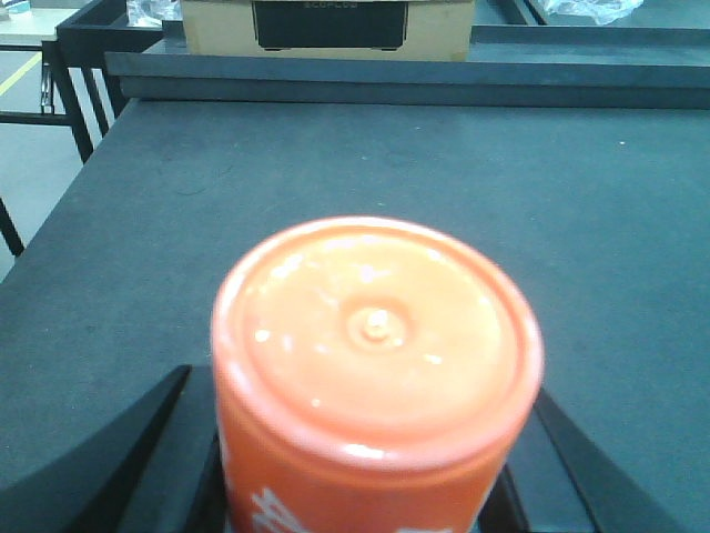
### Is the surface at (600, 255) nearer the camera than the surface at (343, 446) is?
No

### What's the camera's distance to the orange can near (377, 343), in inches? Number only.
3.2

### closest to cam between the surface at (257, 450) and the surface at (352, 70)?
surface at (257, 450)

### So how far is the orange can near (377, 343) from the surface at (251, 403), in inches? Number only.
0.8

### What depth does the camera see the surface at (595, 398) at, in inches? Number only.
19.0

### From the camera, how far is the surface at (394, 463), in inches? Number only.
2.8

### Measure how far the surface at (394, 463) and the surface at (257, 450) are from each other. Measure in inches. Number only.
0.7

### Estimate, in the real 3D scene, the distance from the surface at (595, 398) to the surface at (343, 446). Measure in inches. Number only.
18.8

